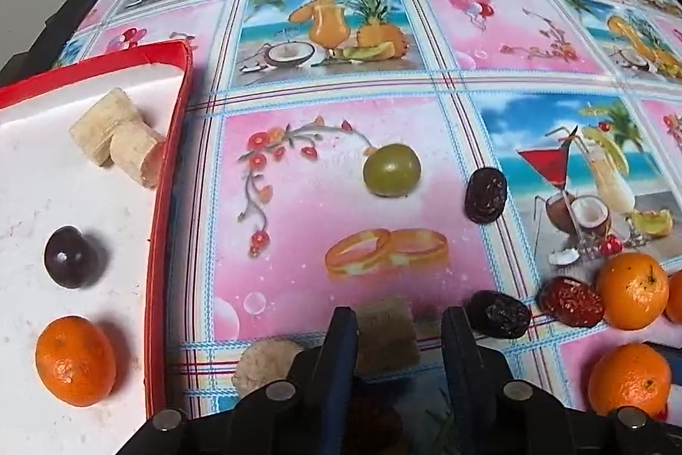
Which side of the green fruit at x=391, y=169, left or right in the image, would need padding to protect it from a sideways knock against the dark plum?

Left.

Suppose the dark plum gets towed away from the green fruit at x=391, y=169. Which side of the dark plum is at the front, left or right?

Left.

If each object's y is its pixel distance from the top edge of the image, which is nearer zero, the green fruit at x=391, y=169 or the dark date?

The green fruit.

